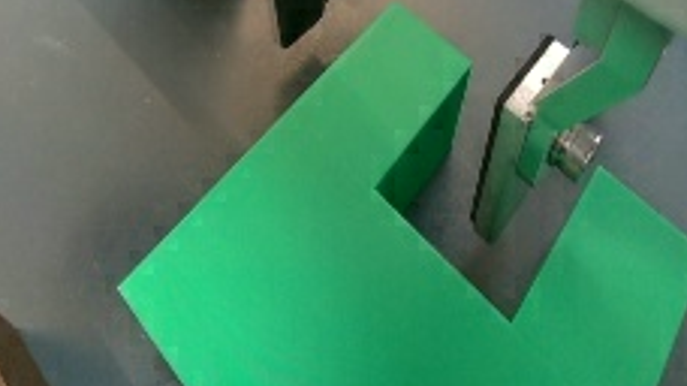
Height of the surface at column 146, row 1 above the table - 0 mm
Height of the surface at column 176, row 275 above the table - 30 mm
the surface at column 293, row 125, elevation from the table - 30 mm
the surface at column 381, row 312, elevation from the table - 30 mm
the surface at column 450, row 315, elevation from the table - 30 mm
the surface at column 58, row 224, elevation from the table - 0 mm
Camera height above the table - 128 mm
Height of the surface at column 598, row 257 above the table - 30 mm
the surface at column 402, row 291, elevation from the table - 30 mm
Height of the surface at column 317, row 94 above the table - 30 mm
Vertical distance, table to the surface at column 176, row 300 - 30 mm
